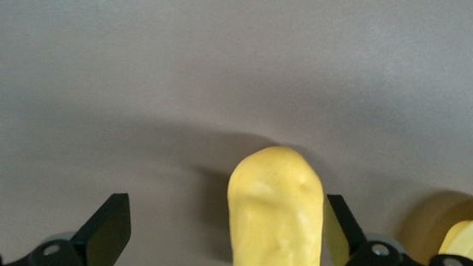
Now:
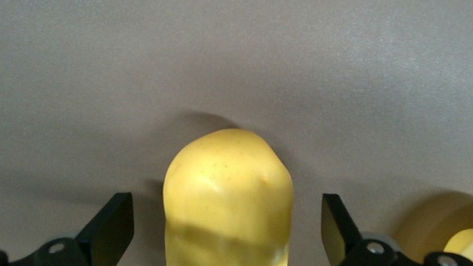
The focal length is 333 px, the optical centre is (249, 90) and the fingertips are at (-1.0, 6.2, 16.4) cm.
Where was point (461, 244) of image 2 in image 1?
[455, 233]
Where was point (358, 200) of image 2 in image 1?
[372, 200]
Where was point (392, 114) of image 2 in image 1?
[397, 126]
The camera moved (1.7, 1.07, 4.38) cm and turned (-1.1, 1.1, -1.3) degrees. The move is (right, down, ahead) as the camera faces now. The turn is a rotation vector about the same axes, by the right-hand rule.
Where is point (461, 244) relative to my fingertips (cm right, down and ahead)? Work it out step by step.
In image 1: (455, 233)
Lens distortion: small, but there's too little parallax to triangulate reliably
Depth ≈ 16.3 cm
Right of the camera = (x - centre x) · depth / focal length = (461 - 249) · 16.3 / 333 = 10.4 cm
Down from the camera = (y - centre y) · depth / focal length = (244 - 90) · 16.3 / 333 = 7.5 cm
Offset = (right, down, depth) - fingertips = (10.4, 7.5, 16.3) - (-1.0, 6.2, 16.4) = (11.4, 1.3, -0.1) cm
Between the fingers? no
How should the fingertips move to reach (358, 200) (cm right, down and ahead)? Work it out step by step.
In image 1: (372, 200)
Lens distortion: small
Corrected for the turn = (372, 200) rotated by (1.1, -1.1, 1.3) degrees = (362, 195)
Shift in y = 195 - 200 = -5 px, too small to triangulate
Depth ≈ 17.4 cm
Right of the camera = (x - centre x) · depth / focal length = (358 - 249) · 17.4 / 333 = 5.7 cm
Down from the camera = (y - centre y) · depth / focal length = (200 - 90) · 17.4 / 333 = 5.7 cm
Offset = (right, down, depth) - fingertips = (5.7, 5.7, 17.4) - (-1.0, 6.2, 16.4) = (6.7, -0.5, 1.0) cm
Between the fingers? no
